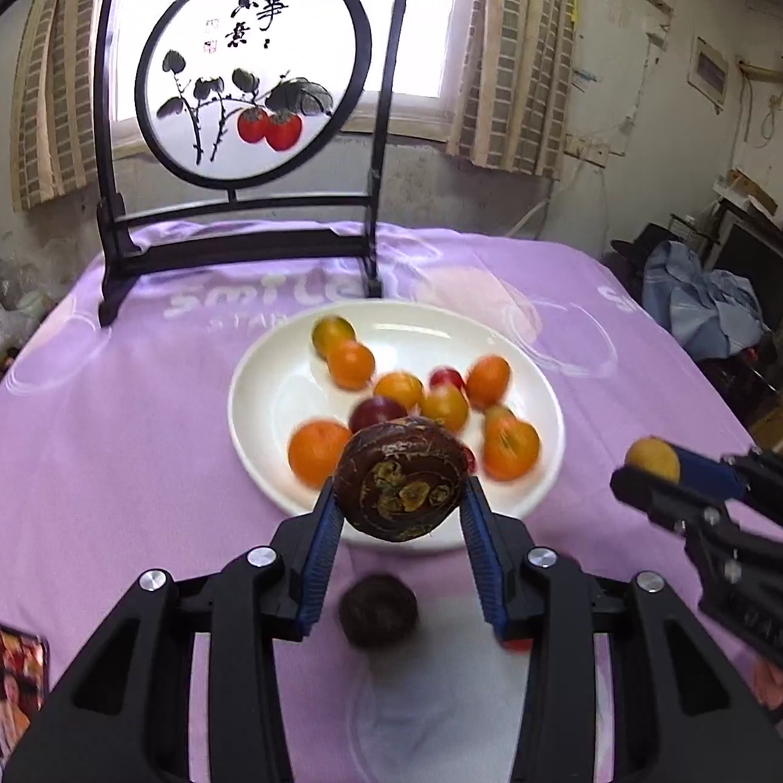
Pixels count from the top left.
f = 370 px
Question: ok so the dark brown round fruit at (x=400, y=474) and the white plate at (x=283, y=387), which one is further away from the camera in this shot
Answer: white plate

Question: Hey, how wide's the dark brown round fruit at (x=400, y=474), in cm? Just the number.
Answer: 3.9

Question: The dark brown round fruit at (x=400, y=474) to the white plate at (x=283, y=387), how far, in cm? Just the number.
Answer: 21.7

